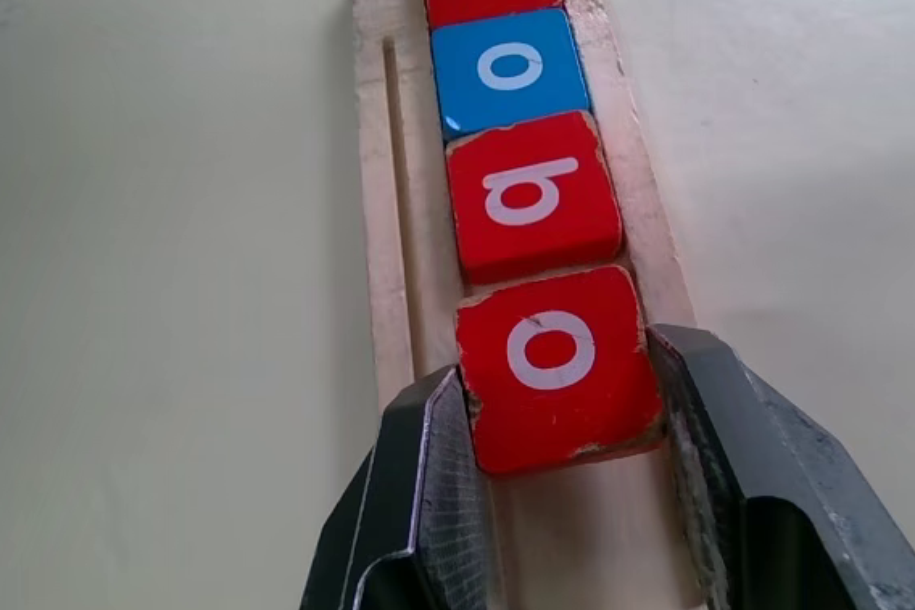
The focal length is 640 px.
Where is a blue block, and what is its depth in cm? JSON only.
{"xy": [509, 70], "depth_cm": 13.3}
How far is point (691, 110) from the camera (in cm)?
14.2
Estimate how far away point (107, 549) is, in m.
0.116
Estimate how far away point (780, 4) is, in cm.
15.1
